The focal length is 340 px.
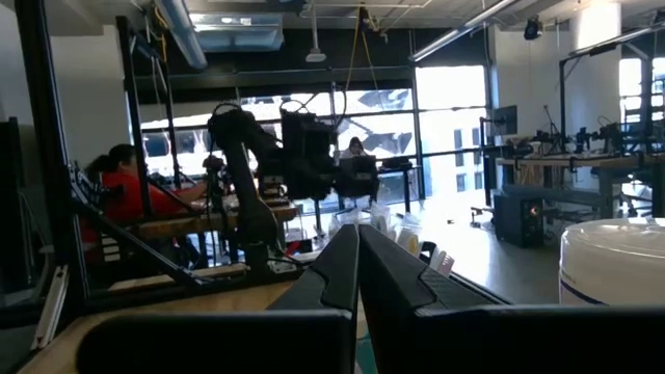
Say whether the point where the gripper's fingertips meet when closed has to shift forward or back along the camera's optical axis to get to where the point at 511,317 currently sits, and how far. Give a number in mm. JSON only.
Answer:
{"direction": "back", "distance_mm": 74}

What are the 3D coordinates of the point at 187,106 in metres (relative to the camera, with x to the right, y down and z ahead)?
(-1.740, -0.933, 4.103)

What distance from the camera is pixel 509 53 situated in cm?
422.6

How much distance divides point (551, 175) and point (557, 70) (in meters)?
1.36

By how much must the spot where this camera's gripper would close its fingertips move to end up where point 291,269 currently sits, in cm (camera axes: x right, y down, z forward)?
(-9.9, 17.7, 65.6)

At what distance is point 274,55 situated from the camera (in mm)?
4291

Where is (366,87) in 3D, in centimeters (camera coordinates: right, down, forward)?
(48.0, -128.5, 456.2)

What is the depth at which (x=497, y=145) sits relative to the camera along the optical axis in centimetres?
396.2

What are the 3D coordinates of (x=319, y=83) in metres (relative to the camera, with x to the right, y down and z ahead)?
(-0.146, -1.302, 4.428)

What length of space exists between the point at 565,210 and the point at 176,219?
3326 millimetres

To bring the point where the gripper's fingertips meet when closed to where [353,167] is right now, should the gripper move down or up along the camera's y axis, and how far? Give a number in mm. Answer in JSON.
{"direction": "up", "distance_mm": 44}

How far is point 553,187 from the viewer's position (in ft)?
10.92

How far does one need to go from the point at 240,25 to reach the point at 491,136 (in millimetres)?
3209

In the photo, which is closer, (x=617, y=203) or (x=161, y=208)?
(x=161, y=208)

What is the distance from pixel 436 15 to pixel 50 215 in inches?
184.00

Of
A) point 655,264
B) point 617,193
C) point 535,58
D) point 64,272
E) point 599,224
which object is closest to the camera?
point 655,264

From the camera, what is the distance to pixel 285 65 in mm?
4326

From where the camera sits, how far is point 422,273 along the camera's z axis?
0.234 feet

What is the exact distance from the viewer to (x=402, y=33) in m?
4.61

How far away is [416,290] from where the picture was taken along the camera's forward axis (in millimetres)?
64

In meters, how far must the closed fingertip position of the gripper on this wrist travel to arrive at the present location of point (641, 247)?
0.20

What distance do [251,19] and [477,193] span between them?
3675 millimetres

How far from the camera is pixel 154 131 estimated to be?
11.360ft

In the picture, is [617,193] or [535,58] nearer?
[617,193]

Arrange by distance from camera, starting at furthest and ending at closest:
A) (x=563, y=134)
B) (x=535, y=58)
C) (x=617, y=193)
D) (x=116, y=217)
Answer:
(x=535, y=58) → (x=563, y=134) → (x=617, y=193) → (x=116, y=217)

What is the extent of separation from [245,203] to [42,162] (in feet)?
1.25
